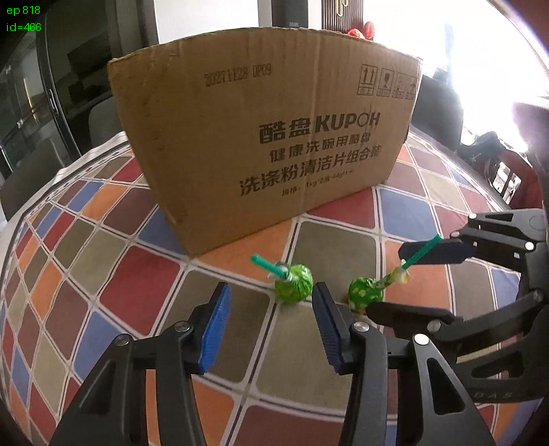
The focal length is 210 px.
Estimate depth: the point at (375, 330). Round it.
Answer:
around 7 cm
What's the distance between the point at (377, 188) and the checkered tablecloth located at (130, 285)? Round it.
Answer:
around 27 cm
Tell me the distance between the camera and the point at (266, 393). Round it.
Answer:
around 10 cm
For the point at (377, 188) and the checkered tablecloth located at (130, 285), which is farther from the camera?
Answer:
the point at (377, 188)
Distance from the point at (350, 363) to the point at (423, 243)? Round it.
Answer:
around 10 cm
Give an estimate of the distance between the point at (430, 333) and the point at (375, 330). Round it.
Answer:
around 3 cm
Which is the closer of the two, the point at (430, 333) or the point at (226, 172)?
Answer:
the point at (430, 333)
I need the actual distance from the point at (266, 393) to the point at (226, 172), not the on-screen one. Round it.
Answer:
around 13 cm
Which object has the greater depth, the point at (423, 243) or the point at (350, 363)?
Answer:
the point at (423, 243)
